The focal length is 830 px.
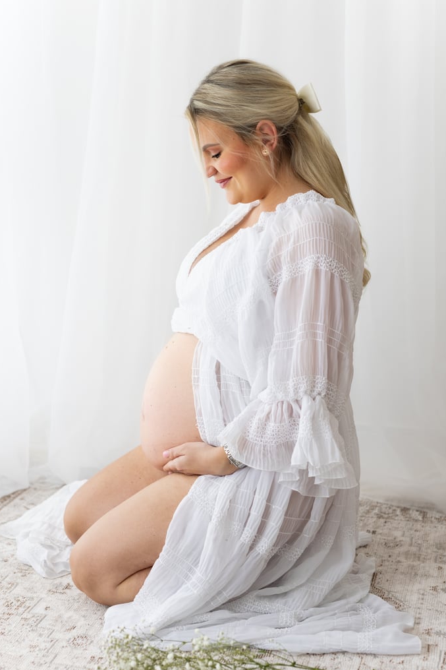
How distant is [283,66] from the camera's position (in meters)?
2.61

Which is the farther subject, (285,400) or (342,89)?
(342,89)

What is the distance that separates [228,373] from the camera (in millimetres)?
1832

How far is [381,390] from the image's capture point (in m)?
2.73

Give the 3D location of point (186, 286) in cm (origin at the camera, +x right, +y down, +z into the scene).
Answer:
(-9, -11, 196)

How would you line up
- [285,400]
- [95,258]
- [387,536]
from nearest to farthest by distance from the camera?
1. [285,400]
2. [387,536]
3. [95,258]

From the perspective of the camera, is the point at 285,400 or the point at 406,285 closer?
the point at 285,400

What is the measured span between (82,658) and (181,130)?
1695 mm

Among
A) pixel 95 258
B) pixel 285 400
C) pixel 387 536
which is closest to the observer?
pixel 285 400

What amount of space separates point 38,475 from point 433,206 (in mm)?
1569

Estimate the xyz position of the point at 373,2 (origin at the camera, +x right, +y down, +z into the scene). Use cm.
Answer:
(46, -101, 255)

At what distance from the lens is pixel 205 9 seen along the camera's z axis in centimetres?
264

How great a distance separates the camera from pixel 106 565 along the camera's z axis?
5.93 ft

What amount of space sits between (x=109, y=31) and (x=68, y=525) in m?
1.57

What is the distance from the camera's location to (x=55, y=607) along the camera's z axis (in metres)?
1.89

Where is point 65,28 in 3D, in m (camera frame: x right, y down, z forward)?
(-0.54, -1.05, 2.85)

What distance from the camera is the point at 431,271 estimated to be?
2.64m

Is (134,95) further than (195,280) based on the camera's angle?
Yes

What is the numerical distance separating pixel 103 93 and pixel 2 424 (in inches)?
44.9

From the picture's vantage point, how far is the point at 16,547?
2222 millimetres

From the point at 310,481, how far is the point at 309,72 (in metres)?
1.41

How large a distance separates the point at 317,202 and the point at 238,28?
1109 millimetres

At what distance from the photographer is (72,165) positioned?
9.56 feet
